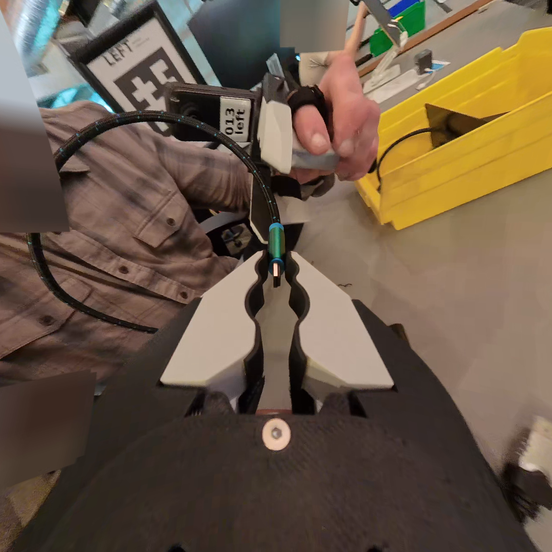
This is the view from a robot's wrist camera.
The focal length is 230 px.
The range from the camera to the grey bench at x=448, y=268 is 273 millimetres.
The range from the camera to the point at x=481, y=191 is 306 millimetres.
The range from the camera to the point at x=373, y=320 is 84 millimetres.
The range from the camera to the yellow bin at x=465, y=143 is 259 millimetres.
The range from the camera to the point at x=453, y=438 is 53 millimetres.
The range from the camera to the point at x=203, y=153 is 441 millimetres.
